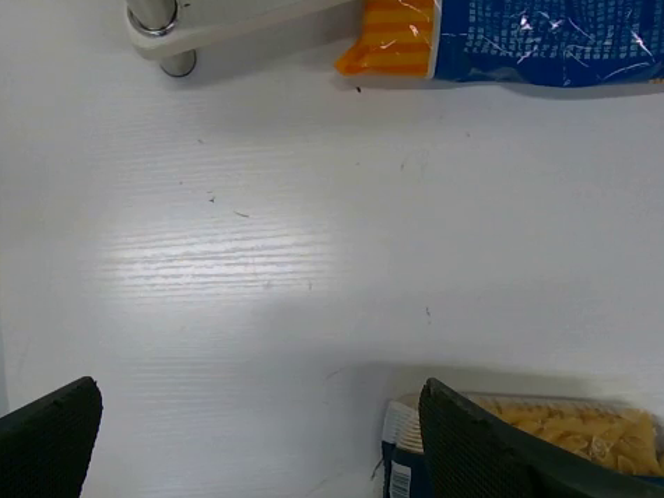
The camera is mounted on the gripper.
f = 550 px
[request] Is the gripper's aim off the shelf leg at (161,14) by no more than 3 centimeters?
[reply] no
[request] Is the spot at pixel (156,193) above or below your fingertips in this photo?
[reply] above
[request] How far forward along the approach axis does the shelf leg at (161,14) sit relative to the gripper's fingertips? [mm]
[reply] approx. 230 millimeters
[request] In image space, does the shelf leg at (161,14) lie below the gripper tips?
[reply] no
